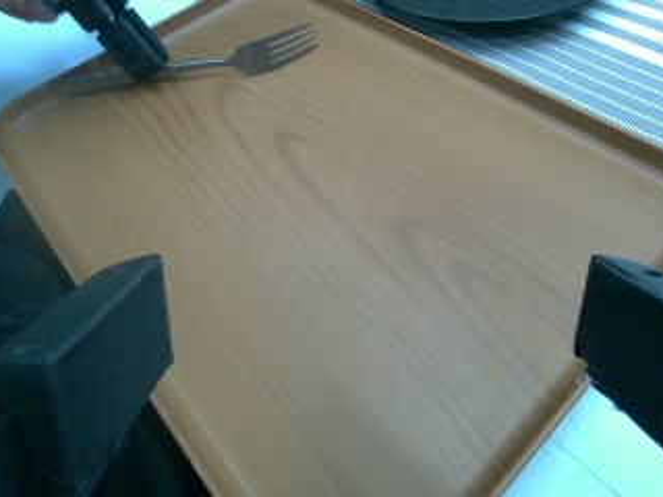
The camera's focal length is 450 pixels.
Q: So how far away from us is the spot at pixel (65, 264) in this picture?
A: 23.2 cm
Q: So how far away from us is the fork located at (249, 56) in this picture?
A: 31.8 cm
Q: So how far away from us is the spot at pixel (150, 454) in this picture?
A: 18.5 cm
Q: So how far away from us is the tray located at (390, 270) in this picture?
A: 22.2 cm
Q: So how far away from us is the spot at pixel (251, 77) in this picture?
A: 31.9 cm
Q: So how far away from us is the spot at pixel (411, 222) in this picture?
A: 23.6 cm
